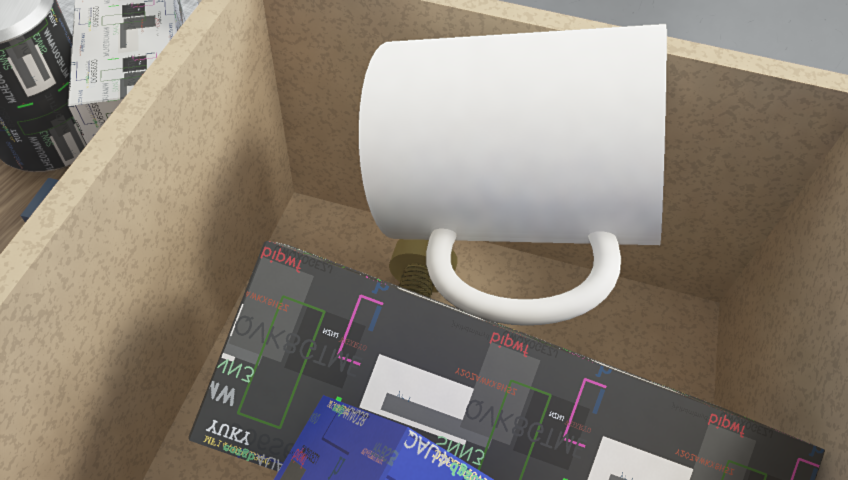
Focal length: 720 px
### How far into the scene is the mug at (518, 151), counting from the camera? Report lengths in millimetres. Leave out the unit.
261

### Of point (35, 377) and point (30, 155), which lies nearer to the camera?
point (35, 377)

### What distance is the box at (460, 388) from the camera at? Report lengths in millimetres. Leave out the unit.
246

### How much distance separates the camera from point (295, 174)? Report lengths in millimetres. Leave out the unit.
457

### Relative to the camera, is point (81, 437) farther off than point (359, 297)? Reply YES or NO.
YES

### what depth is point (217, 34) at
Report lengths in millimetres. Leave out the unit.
317

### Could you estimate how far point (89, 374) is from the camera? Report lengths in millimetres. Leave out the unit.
286

